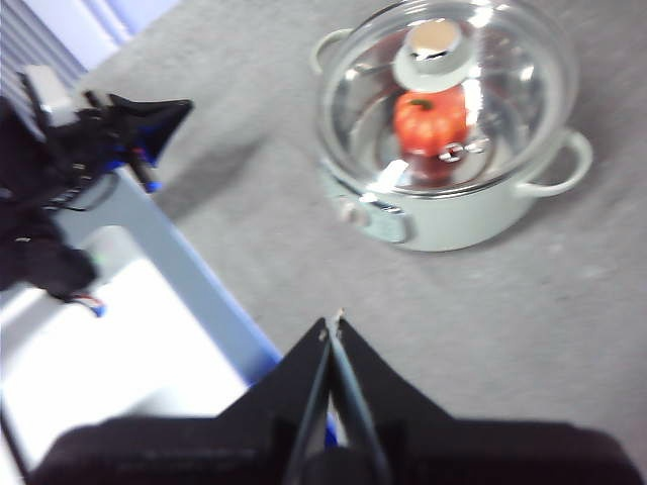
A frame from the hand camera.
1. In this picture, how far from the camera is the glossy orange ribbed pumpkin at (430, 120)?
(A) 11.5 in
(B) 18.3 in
(B)
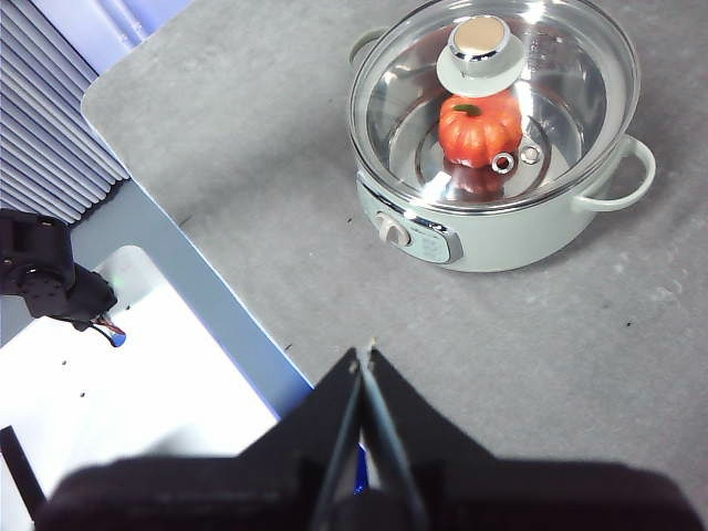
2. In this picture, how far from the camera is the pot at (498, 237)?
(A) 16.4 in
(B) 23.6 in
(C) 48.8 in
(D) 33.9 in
(A)
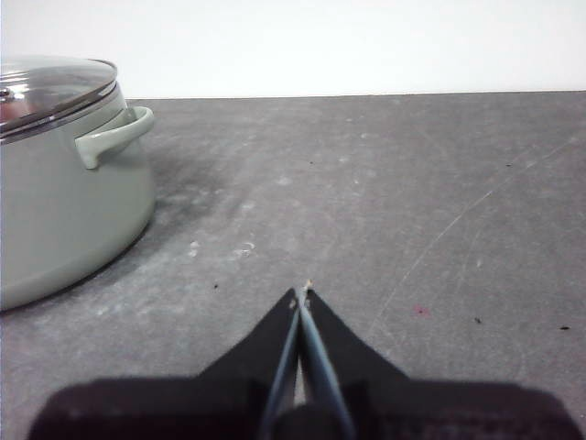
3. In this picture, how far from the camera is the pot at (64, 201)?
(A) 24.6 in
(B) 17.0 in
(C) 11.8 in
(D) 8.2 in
(C)
